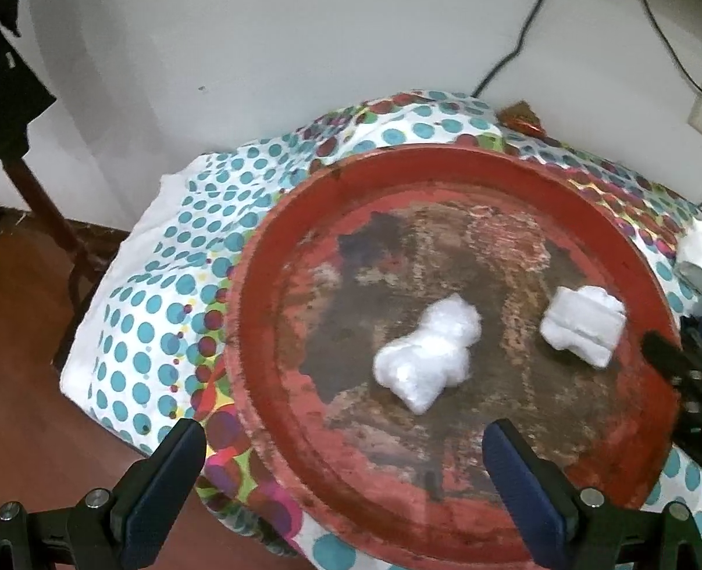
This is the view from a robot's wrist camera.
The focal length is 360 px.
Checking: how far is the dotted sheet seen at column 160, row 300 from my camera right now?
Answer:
37.1 cm
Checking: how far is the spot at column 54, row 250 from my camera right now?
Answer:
116.4 cm
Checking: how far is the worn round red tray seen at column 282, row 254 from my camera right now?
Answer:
26.5 cm
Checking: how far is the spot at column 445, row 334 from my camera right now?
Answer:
18.9 cm
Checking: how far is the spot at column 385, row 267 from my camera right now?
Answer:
26.8 cm
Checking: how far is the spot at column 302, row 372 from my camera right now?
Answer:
21.9 cm
